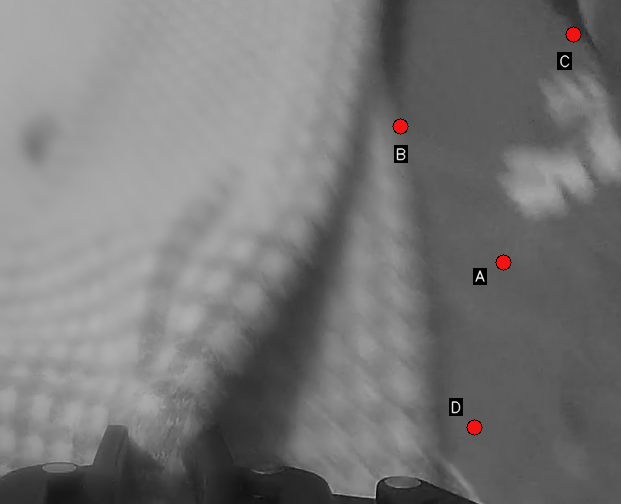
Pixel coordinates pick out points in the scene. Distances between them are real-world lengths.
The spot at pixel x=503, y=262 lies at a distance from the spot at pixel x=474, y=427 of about 6.1 centimetres.
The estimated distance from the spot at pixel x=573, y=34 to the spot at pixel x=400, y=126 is 9.7 centimetres.
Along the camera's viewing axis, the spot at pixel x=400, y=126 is 26.8 centimetres out.
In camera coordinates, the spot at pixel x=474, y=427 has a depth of 19.9 centimetres.
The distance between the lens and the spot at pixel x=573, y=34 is 26.2 centimetres.
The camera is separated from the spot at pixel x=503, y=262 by 22.5 centimetres.
